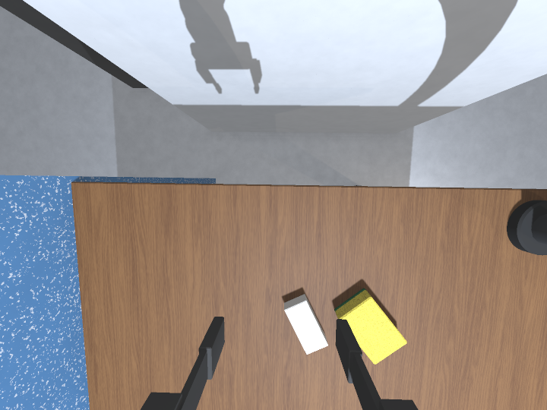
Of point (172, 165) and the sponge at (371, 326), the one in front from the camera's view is the sponge at (371, 326).
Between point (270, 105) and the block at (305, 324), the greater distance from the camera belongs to point (270, 105).
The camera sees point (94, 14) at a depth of 0.37 m.
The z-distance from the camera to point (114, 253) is 0.42 m.
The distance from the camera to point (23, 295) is 0.33 m.
